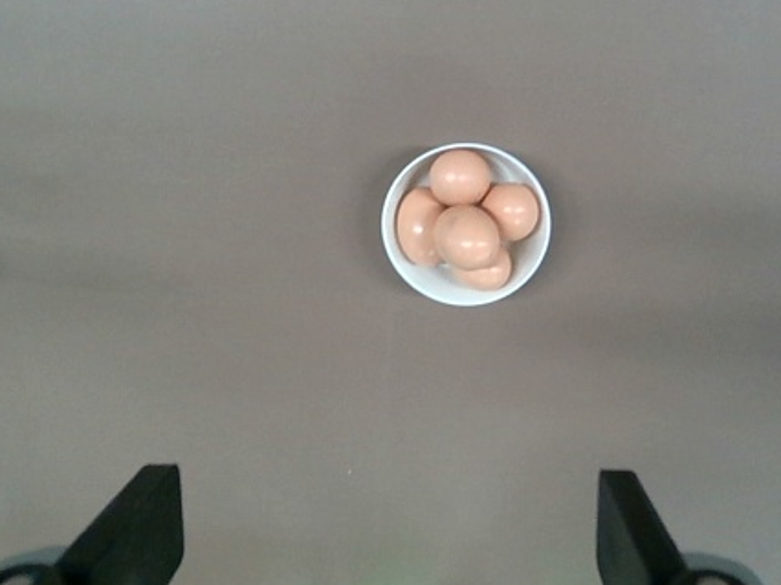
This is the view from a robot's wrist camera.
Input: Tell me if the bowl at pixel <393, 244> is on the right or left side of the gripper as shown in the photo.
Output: left
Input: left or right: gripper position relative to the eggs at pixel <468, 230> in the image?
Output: left
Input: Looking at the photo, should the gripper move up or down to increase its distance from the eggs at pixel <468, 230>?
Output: down
